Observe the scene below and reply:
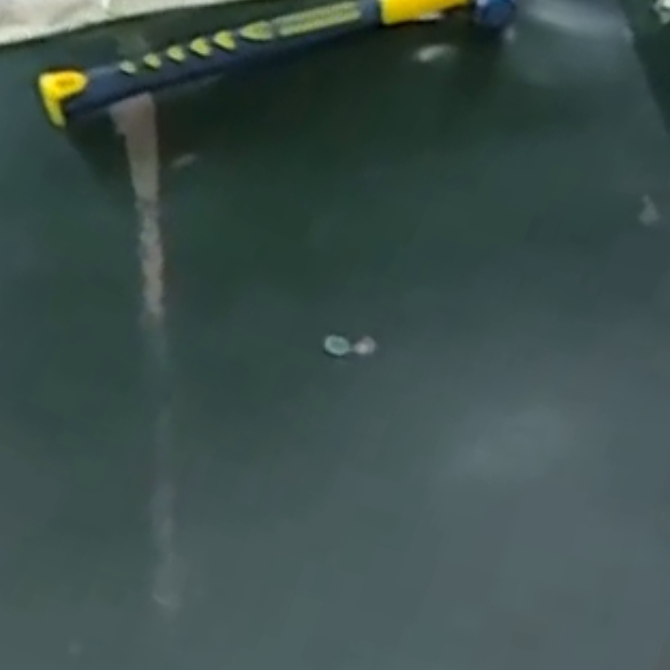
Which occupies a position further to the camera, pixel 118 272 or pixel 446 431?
pixel 118 272

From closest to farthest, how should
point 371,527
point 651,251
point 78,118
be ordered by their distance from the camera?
point 371,527
point 651,251
point 78,118

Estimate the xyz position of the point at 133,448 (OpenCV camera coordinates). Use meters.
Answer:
(-0.086, 0.049, 0.531)

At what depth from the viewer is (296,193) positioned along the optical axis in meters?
0.60

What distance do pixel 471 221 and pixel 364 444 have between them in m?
0.12

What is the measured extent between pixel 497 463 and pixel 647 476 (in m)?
0.06

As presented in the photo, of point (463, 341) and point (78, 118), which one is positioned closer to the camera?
point (463, 341)

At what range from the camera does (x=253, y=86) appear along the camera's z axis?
0.63 meters

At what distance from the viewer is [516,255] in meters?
0.57

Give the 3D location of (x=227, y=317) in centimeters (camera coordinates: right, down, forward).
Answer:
(-4.9, -0.8, 56.6)

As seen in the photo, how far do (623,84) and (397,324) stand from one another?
18.3 centimetres

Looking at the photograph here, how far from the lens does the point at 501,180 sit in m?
0.59

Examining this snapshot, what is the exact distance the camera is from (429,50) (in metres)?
0.62

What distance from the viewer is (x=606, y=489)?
0.51m

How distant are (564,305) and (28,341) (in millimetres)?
240

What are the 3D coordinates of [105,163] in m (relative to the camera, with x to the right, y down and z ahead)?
(-0.116, -0.087, 0.630)

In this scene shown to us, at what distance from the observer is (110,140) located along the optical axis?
0.64 meters

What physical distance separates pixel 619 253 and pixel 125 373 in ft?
0.77

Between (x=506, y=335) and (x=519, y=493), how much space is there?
7.4cm

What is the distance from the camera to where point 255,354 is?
0.56 metres

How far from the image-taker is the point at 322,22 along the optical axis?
0.64 m

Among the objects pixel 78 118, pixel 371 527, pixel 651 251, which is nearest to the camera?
pixel 371 527

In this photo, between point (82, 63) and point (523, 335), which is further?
point (82, 63)
